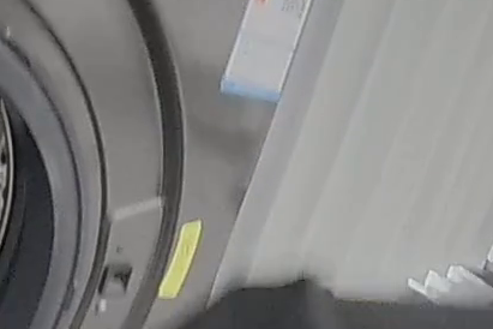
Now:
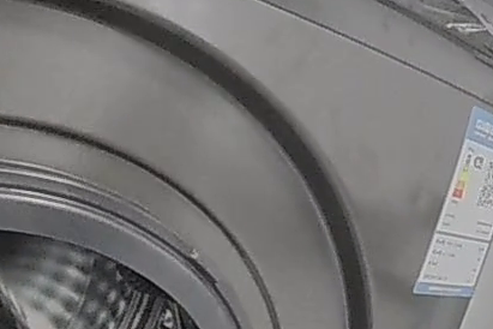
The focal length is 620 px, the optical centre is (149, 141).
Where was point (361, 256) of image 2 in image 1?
[170, 52]
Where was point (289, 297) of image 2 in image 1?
[104, 82]
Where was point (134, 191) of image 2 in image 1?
out of view
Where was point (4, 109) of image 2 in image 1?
out of view
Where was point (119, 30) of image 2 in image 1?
out of view
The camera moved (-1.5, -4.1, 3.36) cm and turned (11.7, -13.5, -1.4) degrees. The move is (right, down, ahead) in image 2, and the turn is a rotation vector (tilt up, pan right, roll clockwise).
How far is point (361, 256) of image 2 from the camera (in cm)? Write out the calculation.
Same point in image 1: (170, 52)
Lens distortion: too large to triangulate
Depth by eye ≈ 31.6 cm
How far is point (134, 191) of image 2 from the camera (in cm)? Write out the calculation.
Same point in image 1: out of view, so can't triangulate
Depth by eye ≈ 25.7 cm
